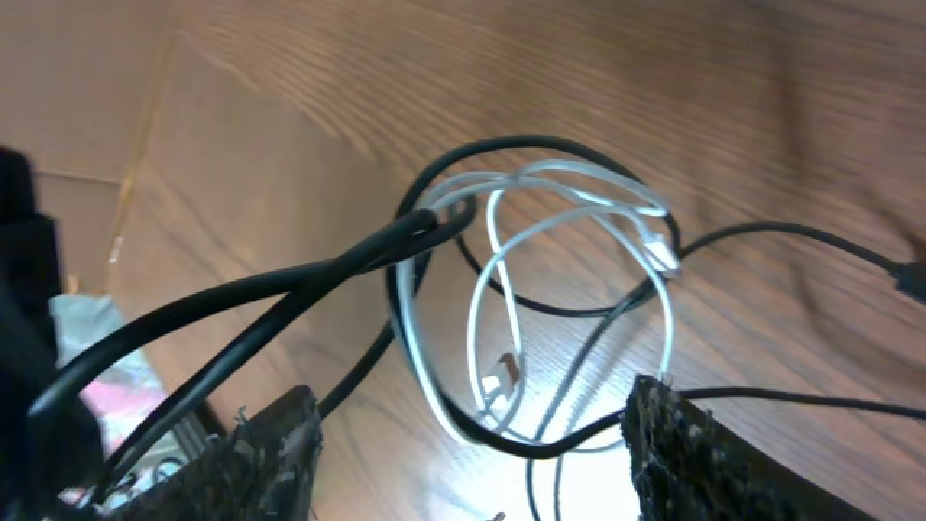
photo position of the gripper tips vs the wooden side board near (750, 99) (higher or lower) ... lower
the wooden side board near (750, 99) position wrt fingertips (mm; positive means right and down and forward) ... (164, -44, 208)
